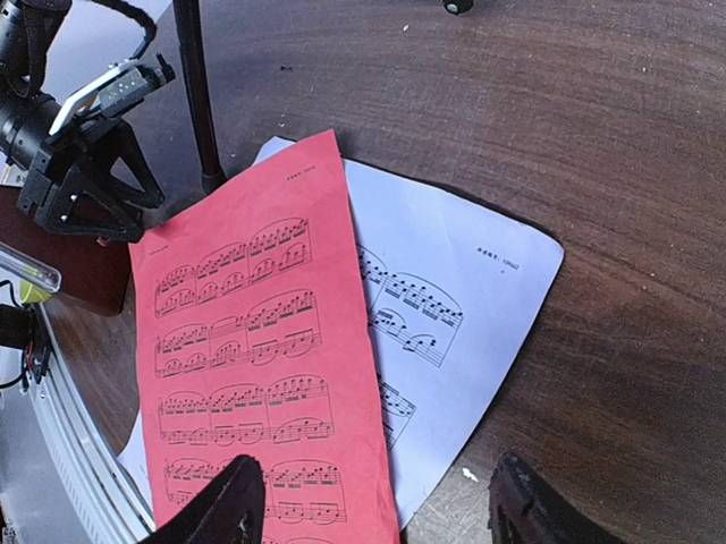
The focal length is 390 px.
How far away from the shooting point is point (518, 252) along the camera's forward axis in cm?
15.7

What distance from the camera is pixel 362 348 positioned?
0.601 feet

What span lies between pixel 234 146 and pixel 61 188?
0.137 m

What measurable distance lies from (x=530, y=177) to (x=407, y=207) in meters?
0.063

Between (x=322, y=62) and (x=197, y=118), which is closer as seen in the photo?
(x=197, y=118)

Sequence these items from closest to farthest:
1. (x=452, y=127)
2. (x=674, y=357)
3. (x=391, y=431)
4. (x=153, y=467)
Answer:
(x=674, y=357) < (x=391, y=431) < (x=452, y=127) < (x=153, y=467)

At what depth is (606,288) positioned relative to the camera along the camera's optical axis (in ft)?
0.464

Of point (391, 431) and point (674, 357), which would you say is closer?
point (674, 357)

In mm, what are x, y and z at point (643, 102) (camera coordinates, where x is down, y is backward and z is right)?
(-85, -148, 139)

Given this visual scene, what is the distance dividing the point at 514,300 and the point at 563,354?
31mm

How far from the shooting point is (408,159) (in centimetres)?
20.2

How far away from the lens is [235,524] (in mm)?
74

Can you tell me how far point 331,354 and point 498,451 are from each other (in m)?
0.093

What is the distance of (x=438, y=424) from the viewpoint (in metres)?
0.158

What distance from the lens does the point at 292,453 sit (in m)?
0.186

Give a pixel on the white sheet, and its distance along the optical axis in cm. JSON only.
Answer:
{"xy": [454, 272], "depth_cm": 16.8}

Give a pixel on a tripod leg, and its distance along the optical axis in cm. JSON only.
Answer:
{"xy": [193, 91], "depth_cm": 18.7}

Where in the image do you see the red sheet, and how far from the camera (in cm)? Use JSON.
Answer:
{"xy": [238, 340], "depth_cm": 22.4}

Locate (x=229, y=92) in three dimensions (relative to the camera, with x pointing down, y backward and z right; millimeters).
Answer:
(-161, -310, -127)

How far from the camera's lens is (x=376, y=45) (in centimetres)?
24.0
